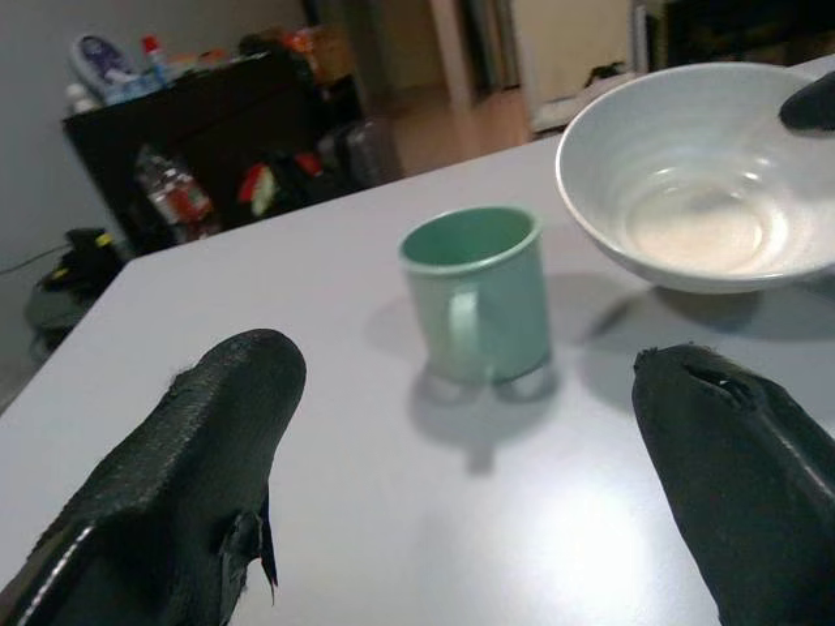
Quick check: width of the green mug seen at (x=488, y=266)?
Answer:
7.4 centimetres.
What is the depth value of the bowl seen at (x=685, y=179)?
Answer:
33.1 centimetres.
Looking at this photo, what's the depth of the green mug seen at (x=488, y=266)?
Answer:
26.0 centimetres.
